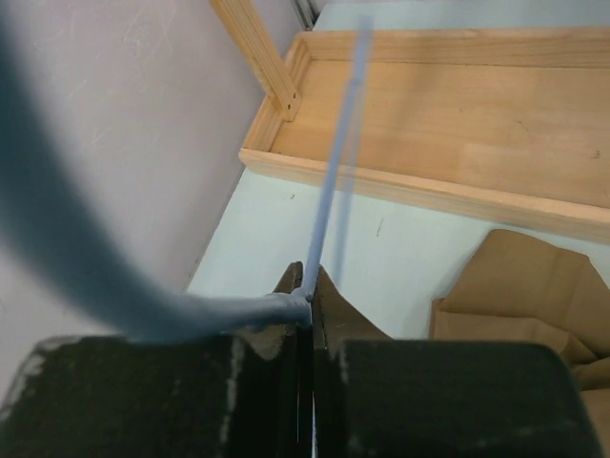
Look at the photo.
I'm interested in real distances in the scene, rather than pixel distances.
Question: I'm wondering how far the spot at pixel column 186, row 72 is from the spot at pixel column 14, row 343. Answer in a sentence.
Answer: They're about 39.6 cm apart.

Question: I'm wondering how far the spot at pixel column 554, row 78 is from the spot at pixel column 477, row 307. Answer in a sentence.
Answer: They're about 31.1 cm apart.

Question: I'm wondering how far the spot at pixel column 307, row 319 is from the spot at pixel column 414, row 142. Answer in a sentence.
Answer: They're about 45.3 cm apart.

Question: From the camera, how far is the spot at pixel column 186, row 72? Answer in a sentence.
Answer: That's 51.7 cm.

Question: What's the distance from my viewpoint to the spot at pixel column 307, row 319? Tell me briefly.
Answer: About 9.4 cm from the camera.

